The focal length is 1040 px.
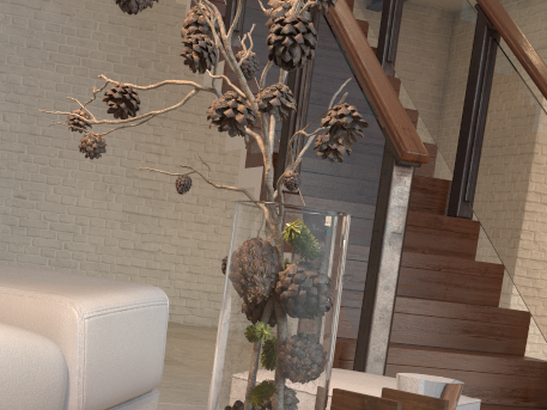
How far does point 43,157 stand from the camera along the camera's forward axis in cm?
873

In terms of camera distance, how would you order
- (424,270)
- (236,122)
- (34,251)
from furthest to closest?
(34,251) > (424,270) > (236,122)

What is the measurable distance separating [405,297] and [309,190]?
0.60 meters

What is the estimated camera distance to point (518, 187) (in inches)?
185

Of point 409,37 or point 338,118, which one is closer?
point 338,118

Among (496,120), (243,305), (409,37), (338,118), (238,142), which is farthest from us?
(409,37)

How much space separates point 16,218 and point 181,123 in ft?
5.32

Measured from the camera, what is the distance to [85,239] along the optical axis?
8848mm

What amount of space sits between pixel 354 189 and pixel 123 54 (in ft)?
17.2

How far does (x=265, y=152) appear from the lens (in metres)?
1.05

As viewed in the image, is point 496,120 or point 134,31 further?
point 134,31

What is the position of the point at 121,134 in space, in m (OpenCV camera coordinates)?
(-1.27, -0.57, 8.98)

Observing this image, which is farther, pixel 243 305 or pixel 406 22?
pixel 406 22

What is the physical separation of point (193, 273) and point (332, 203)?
5025 millimetres

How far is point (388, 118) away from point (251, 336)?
2913 millimetres

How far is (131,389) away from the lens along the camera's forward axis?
2.40 metres

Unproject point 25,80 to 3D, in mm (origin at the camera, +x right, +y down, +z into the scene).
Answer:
(-1991, -977, 8690)

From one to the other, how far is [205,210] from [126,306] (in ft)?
22.5

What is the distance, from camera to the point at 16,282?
2.42m

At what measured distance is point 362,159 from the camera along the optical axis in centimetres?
410

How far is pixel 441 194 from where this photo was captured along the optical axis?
5.23 m

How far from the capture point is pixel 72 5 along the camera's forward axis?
29.0 feet

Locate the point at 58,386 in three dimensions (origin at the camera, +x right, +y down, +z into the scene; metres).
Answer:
(-0.45, 0.38, 2.16)
